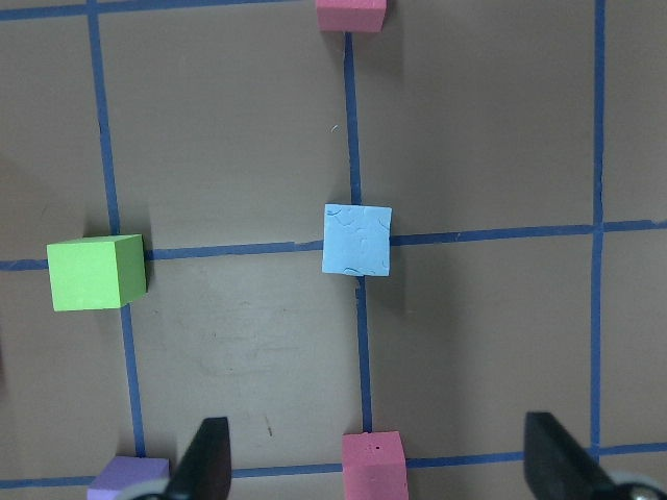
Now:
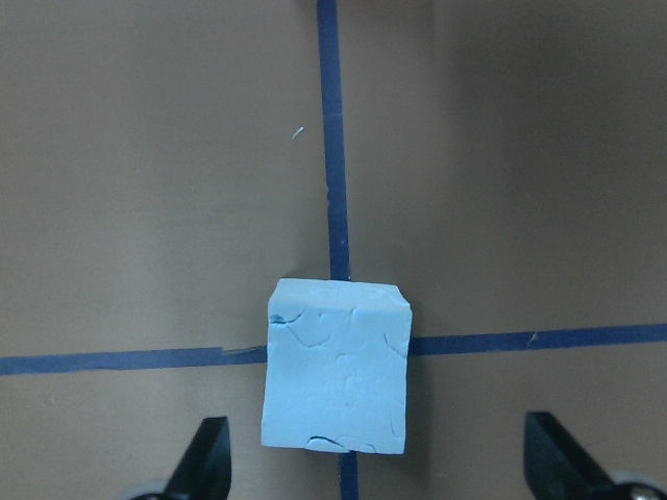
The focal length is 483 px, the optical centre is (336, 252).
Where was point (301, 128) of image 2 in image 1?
[336, 125]
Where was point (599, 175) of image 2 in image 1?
[490, 148]
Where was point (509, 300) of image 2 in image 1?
[445, 215]
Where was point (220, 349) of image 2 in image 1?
[293, 242]
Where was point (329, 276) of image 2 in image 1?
[351, 203]
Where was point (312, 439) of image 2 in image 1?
[346, 269]
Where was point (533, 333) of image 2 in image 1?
[458, 233]
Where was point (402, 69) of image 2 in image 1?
[387, 95]
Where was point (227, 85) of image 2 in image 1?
[298, 104]
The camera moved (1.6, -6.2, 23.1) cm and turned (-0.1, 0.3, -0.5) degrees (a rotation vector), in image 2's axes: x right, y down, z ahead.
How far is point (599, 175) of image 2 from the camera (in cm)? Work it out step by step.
Match in image 1: (490, 148)
Lens distortion: small
Without the rotation = (490, 148) rotated by (0.1, -0.3, 0.5) degrees = (488, 149)
Parallax in x = 488 - 599 = -111 px
Pixels from centre = 488 - 336 = 152 px
Depth = (focal length * move right - pixels from centre * move ahead) / parallax = (483 * 1.6 - 152 * 23.1) / (-111) = (772.8 - 3511.2) / (-111) = -2738.4 / (-111) = 24.7 cm
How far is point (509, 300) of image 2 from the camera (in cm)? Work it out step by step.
Match in image 1: (445, 215)
Lens distortion: small
Without the rotation = (445, 215) rotated by (0.1, -0.3, 0.5) degrees = (443, 215)
Parallax in y = 215 - 300 = -85 px
Pixels from centre = 215 - 252 = -37 px
Depth = (focal length * move down - pixels from centre * move ahead) / parallax = (483 * (-6.2) - (-37) * 23.1) / (-85) = (-2994.6 - (-854.7)) / (-85) = -2139.9 / (-85) = 25.2 cm
